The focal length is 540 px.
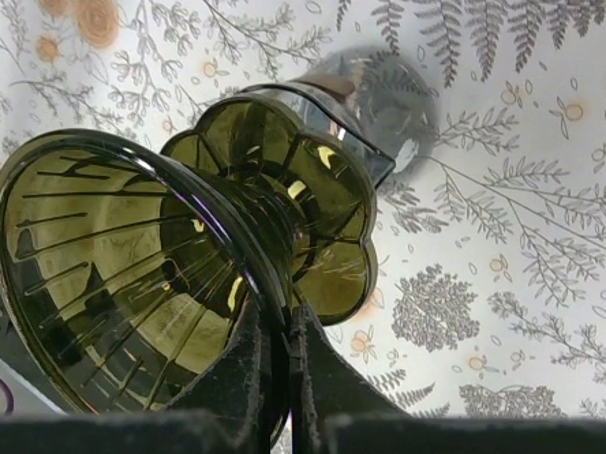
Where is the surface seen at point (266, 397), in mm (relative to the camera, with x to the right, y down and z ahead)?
(-6, 27, 82)

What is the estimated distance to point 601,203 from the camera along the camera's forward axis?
0.969 feet

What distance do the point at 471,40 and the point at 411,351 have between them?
0.202 m

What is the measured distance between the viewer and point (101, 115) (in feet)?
1.327

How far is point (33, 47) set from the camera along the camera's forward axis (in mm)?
408

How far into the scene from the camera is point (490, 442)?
0.032m

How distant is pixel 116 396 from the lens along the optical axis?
0.188 m

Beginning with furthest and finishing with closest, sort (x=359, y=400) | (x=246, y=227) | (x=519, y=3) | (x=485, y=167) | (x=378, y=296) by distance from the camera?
(x=378, y=296) → (x=485, y=167) → (x=519, y=3) → (x=246, y=227) → (x=359, y=400)

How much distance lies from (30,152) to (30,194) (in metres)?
0.023

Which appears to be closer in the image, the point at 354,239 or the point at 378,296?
the point at 354,239

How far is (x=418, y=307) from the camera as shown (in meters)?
0.356

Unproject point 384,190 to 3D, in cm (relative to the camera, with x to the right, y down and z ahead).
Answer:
(5.1, -2.3, 34.0)

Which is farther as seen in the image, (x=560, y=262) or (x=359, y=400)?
(x=560, y=262)

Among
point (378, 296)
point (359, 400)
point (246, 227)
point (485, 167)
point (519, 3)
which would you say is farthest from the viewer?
point (378, 296)

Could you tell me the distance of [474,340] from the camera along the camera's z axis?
0.349 metres

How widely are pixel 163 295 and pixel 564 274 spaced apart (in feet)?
0.767

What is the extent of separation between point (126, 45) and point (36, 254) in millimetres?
242

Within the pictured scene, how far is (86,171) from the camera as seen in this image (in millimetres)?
175

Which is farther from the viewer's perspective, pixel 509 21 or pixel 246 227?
pixel 509 21

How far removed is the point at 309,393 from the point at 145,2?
0.345 m

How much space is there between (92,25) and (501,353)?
36.1 centimetres

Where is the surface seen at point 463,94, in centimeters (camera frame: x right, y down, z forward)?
(9.0, -7.4, 30.4)

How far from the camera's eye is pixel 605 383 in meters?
0.325
